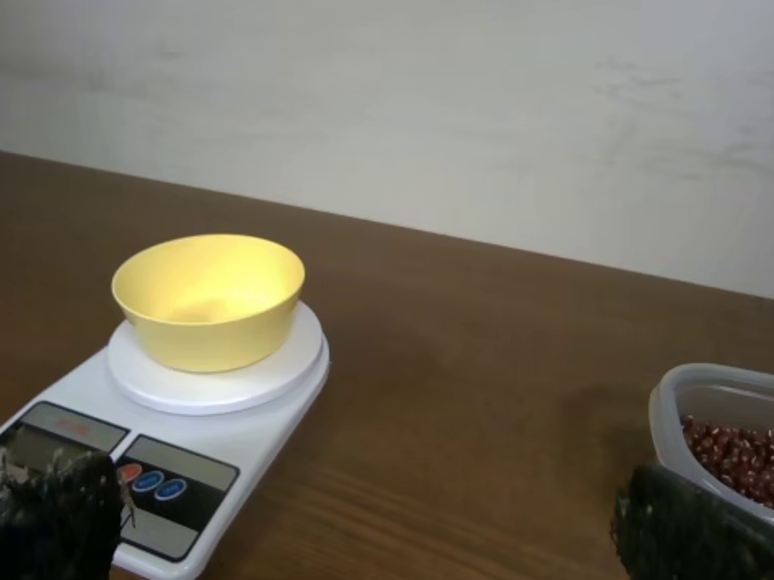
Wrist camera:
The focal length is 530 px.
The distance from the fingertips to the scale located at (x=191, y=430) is 0.24 meters.
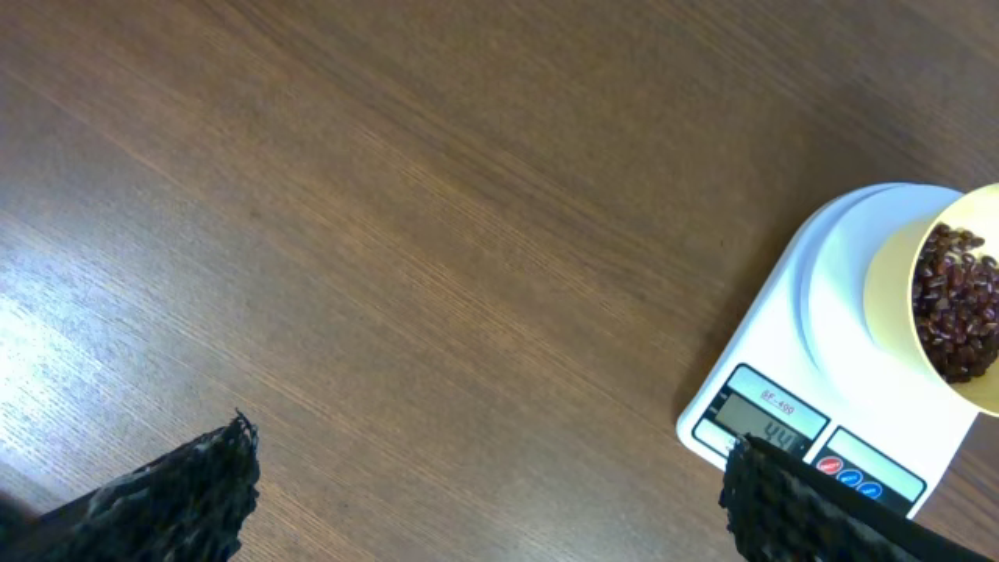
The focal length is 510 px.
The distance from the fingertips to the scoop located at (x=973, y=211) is 0.33 meters.
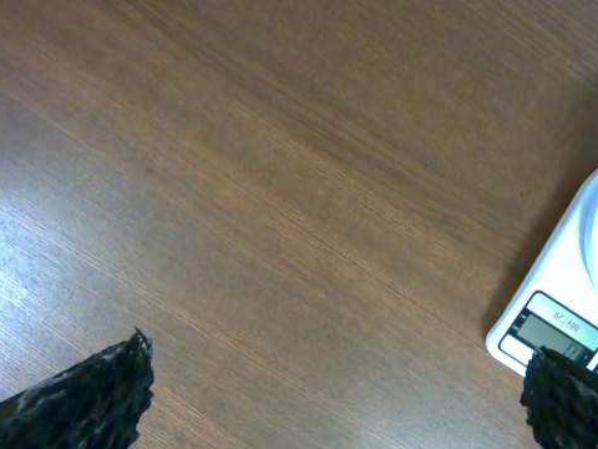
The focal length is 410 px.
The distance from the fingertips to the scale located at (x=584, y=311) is 0.28 meters.
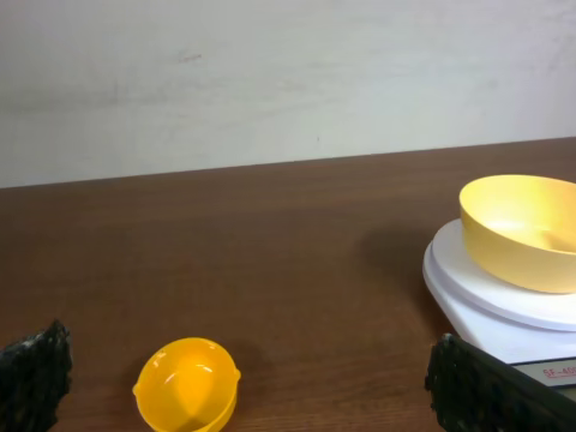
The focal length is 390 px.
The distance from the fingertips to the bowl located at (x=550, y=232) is 0.36 meters.
